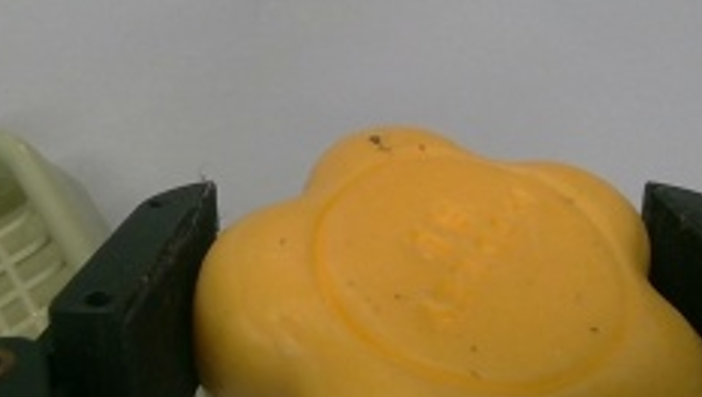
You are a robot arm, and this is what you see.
In camera coordinates, the surface at (x=230, y=166) has a depth of 0.216 m.
Straight-line distance, the soap at (x=459, y=332) to the surface at (x=456, y=389): 0.006 m.
Depth comparison of the surface at (x=375, y=287) and the surface at (x=209, y=115): the farther is the surface at (x=209, y=115).
The surface at (x=456, y=389) has a depth from the camera of 0.065 m.
Measured from the camera, the soap at (x=459, y=332) is 0.068 m away.
Relative to the surface at (x=468, y=299), the surface at (x=61, y=190) is further back by 0.111 m.
As far as I can tell, the surface at (x=103, y=371) is 0.066 m from the camera.
